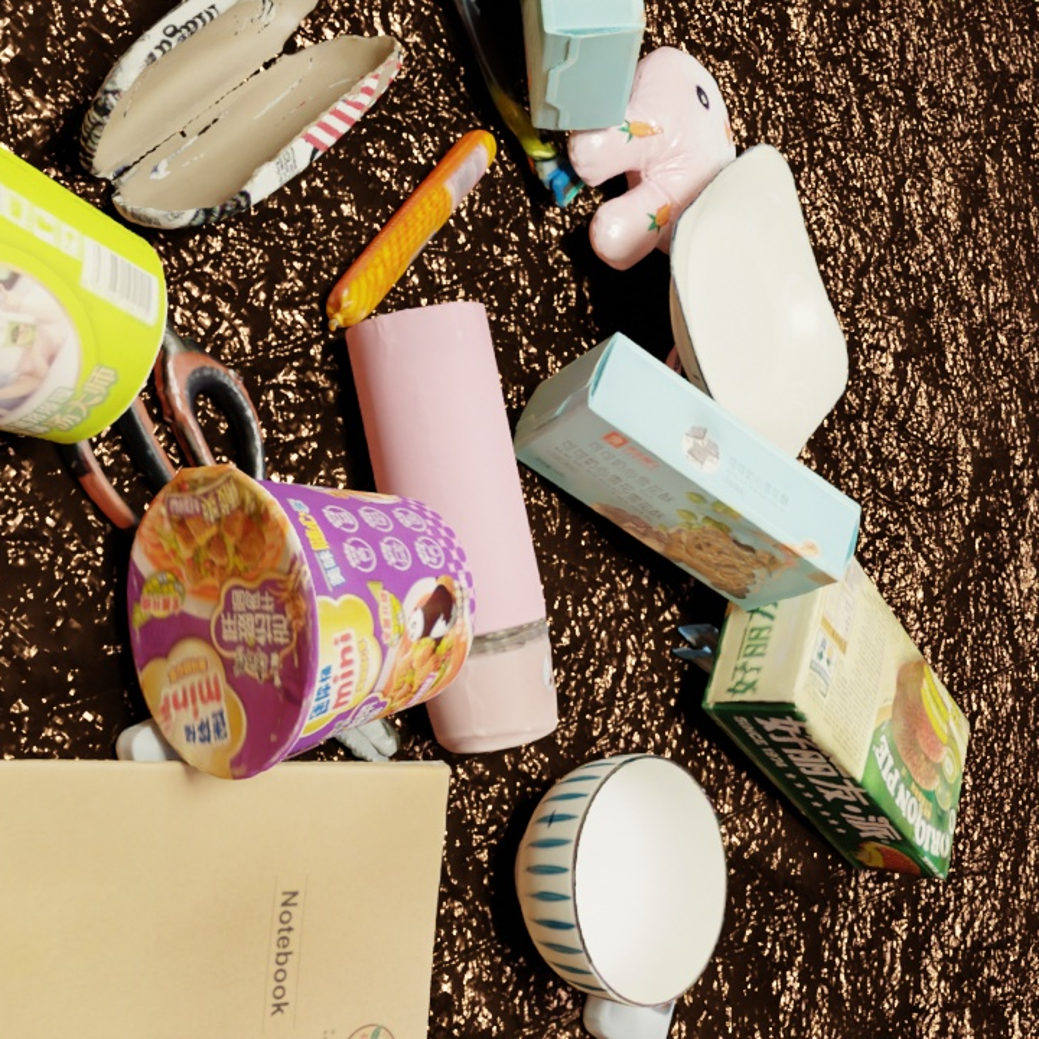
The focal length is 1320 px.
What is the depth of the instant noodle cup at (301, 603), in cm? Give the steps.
Edges: (126, 605), (474, 605)
Real span across the view ≈ 13.2 cm
Span in pixels = 474 − 126 = 348 px
Depth = focal length × real span ÷ span in pixels = 1320 × 13.2 ÷ 348 = 50.1 cm
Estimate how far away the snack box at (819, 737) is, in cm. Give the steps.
Edges: (758, 608), (944, 878)
Real span across the view ≈ 19.9 cm
Span in pixels = √((944 − 758)² + (878 − 608)²) = 328 px
Depth = focal length × real span ÷ span in pixels = 1320 × 19.9 ÷ 328 = 80.1 cm
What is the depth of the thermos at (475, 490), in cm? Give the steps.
Edges: (413, 308), (504, 748)
Real span across the view ≈ 20.8 cm
Span in pixels = √((504 − 413)² + (748 − 308)²) = 449 px
Depth = focal length × real span ÷ span in pixels = 1320 × 20.8 ÷ 449 = 61.1 cm
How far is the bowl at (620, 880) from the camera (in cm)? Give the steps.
Edges: (630, 754), (630, 1005)
Real span across the view ≈ 12.2 cm
Span in pixels = 1005 − 754 = 251 px
Depth = focal length × real span ÷ span in pixels = 1320 × 12.2 ÷ 251 = 64.2 cm
